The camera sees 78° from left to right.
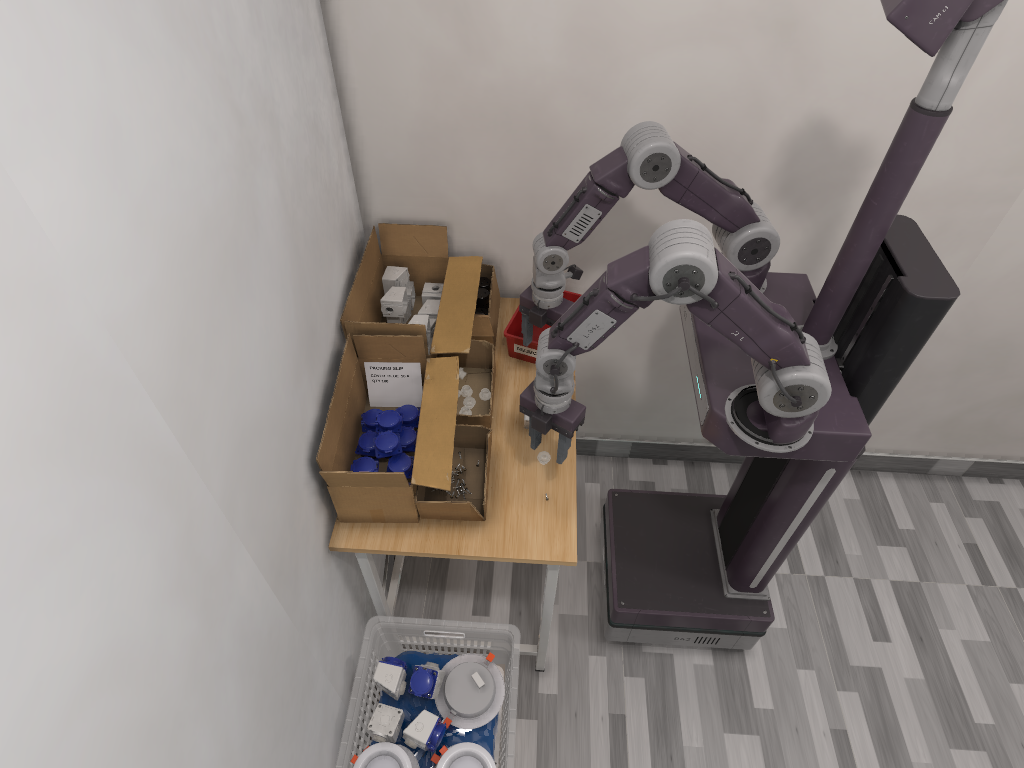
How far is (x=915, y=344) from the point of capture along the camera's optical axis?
1.032 m

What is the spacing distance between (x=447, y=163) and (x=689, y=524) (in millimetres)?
1219

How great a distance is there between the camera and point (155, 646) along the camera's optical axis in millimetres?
634

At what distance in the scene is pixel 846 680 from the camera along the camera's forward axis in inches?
71.32

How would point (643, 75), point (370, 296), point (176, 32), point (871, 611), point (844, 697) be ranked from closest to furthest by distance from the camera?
1. point (176, 32)
2. point (643, 75)
3. point (370, 296)
4. point (844, 697)
5. point (871, 611)

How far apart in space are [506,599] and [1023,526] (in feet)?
5.853

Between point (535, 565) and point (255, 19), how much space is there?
164.4 cm

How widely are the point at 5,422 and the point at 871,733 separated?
206.7 centimetres

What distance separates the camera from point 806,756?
1681 mm

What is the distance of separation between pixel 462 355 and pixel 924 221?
1.180 metres

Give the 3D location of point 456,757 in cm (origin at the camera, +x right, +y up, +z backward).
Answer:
(-11.3, -75.8, -127.9)

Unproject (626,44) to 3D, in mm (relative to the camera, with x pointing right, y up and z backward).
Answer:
(234, 693, -1288)

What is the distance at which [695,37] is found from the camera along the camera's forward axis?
127.0 centimetres

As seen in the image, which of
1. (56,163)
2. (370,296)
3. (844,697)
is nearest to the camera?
(56,163)

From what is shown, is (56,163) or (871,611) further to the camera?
(871,611)

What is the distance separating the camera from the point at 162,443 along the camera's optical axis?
0.652 meters

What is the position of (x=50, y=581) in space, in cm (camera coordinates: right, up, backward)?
(-35.6, -15.2, -48.7)

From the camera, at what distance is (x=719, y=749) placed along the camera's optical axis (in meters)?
1.690

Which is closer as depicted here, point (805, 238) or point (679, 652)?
point (805, 238)

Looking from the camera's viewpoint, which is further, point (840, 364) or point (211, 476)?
point (840, 364)

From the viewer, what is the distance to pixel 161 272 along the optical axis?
65.3 centimetres

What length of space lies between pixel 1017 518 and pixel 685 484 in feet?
3.710

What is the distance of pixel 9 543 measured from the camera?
0.446 metres
